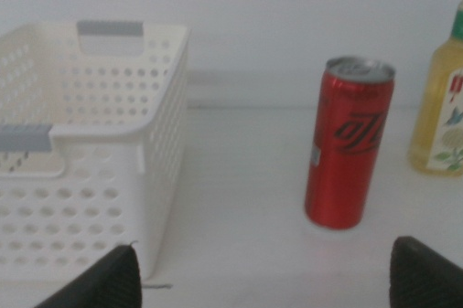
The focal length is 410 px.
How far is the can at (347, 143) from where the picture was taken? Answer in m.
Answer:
Depth: 0.33 m.
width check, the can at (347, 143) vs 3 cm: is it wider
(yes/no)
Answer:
yes
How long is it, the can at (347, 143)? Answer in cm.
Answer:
That's around 15 cm.
